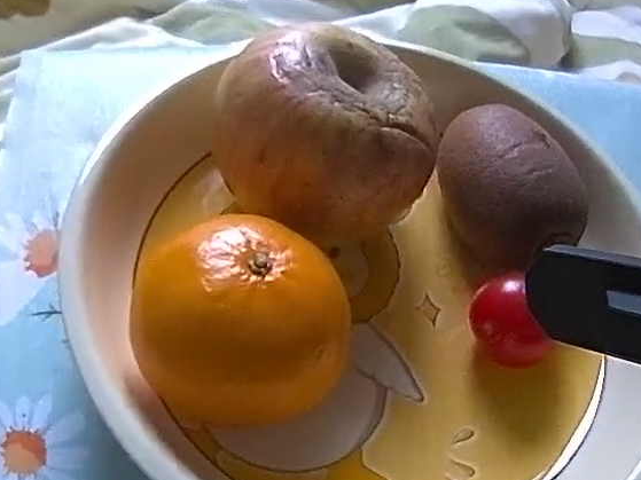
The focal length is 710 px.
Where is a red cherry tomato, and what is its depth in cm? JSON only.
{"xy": [505, 324], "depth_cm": 19.9}
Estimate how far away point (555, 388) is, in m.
0.21
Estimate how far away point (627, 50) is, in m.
0.63
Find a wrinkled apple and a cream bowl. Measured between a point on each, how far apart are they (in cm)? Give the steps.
Wrinkled apple: at (325, 130), depth ~ 18.3 cm
Cream bowl: at (640, 439), depth ~ 18.4 cm
Gap in the image plane ~ 12.8 cm
Depth gap = 18.4 - 18.3 = 0.1 cm
Distance = sqrt(gap in the image plane**2 + depth gap**2) = sqrt(12.8**2 + 0.1**2) = 12.8 cm
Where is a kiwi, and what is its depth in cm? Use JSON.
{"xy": [508, 187], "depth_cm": 21.5}
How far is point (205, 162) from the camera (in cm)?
24.6
